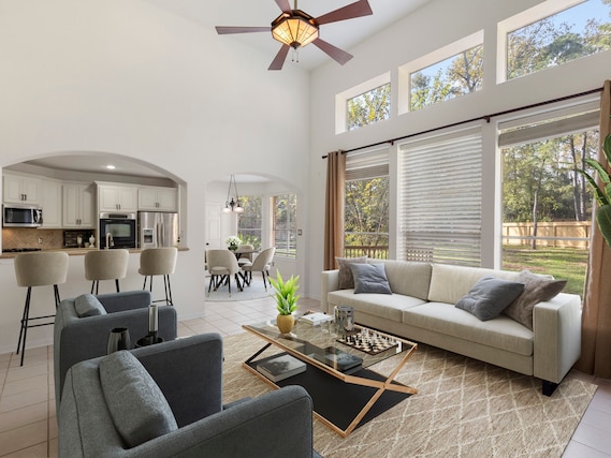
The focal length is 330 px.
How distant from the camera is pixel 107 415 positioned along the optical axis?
0.99m

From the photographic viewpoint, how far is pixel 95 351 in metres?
2.08

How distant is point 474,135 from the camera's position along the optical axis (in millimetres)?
4061

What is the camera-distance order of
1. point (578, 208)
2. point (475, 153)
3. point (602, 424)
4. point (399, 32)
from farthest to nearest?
1. point (399, 32)
2. point (475, 153)
3. point (578, 208)
4. point (602, 424)

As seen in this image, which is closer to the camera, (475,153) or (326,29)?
(475,153)

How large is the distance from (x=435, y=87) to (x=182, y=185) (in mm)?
3883

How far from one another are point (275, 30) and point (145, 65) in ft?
8.32

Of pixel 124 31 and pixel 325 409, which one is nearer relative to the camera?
pixel 325 409

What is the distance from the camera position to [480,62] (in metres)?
4.15

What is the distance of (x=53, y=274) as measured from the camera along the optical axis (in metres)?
3.37

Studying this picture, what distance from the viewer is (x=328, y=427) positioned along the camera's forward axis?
2186 mm

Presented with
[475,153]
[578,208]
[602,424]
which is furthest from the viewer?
[475,153]

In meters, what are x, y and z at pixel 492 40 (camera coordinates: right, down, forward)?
(2.18, -2.21, 3.84)

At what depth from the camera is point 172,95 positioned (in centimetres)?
463

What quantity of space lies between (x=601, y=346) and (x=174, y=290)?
4.83m

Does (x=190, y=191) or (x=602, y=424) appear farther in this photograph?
(x=190, y=191)

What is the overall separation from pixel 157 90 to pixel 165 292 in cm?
279

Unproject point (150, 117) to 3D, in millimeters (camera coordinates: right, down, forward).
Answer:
(-2102, -1518, 4443)

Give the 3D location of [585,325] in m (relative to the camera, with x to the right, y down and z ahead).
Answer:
(2.57, 0.89, 3.02)

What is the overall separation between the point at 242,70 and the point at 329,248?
10.8 feet

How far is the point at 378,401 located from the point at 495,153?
3065 mm

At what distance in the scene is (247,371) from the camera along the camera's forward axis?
9.95 feet

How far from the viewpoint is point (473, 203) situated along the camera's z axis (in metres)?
4.09
